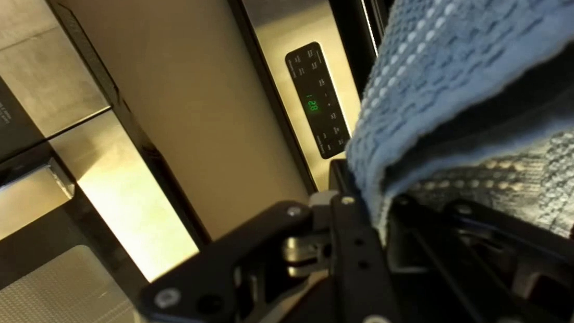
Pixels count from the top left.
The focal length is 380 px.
- Guess how far the microwave seen at (28, 192) is from the lens.
- 30.2 centimeters
- Please give distance of the spot at (228, 241) from the microwave seen at (28, 192).
- 27.2 centimeters
- How much more remote from the camera is the spot at (313, 137) than the spot at (228, 241)?
- 70.3 centimeters
- How far from the camera would you say the spot at (251, 85) is?
- 79.6 centimeters
- Which is closer to where the photo was taken from, the spot at (331, 144) or the spot at (426, 240)?
- the spot at (426, 240)
